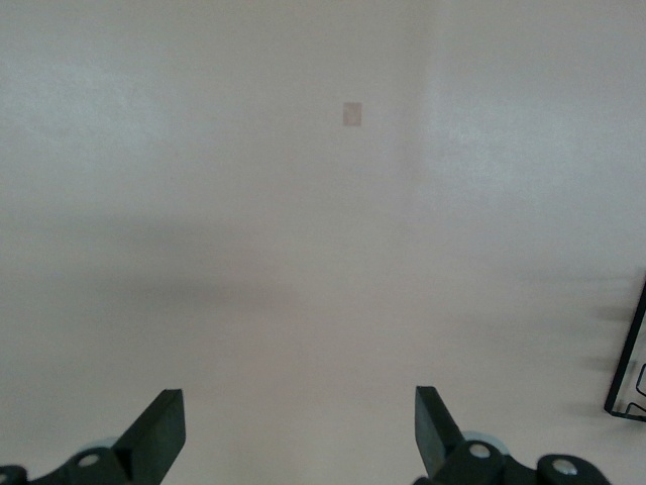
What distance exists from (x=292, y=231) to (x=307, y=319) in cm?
12.7

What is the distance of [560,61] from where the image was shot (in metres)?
0.497

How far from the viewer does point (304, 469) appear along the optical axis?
1.967 feet

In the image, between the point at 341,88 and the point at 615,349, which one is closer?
the point at 341,88

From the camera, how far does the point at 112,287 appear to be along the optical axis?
0.546m

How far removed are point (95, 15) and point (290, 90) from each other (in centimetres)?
25.7

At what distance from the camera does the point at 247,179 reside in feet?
1.709

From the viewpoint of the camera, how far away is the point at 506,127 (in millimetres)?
511

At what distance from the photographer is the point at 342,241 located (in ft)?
1.762

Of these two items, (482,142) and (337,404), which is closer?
(482,142)

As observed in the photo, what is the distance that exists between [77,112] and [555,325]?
71.8 cm

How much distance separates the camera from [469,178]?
0.523 m

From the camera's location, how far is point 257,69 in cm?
49.6

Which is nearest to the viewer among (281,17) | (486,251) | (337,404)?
(281,17)

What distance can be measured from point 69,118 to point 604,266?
75.3 cm

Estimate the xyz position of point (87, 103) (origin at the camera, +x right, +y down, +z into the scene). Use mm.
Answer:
(-309, -185, 502)

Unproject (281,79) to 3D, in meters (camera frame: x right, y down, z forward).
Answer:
(-0.058, -0.214, 0.498)

